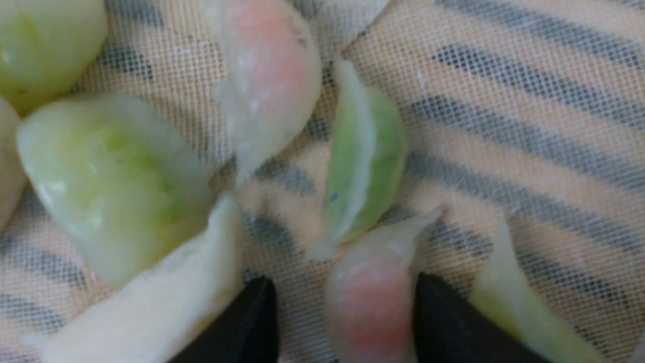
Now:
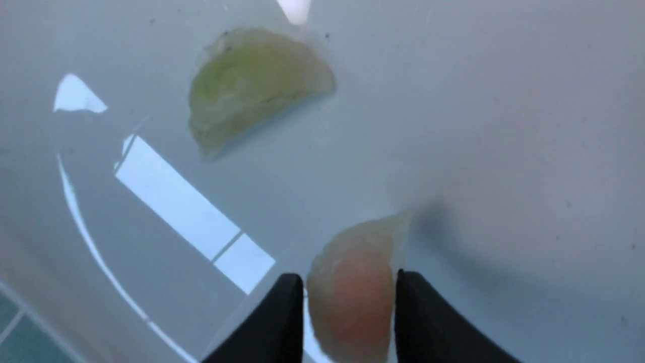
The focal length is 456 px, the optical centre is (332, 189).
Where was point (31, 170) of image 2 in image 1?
out of view
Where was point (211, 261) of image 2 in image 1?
out of view
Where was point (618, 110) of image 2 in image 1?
out of view
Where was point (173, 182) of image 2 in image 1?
out of view
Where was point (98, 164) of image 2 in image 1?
out of view
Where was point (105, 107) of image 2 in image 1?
out of view
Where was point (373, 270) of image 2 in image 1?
moved
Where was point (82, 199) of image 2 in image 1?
out of view
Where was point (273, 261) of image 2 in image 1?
out of view
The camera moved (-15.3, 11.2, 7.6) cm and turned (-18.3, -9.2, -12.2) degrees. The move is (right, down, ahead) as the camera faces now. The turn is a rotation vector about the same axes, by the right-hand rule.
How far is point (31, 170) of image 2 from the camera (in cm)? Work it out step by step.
Match in image 1: out of view, so can't triangulate
Depth ≈ 17.6 cm
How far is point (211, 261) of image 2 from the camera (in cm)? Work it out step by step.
Match in image 1: out of view, so can't triangulate
Depth ≈ 17.2 cm
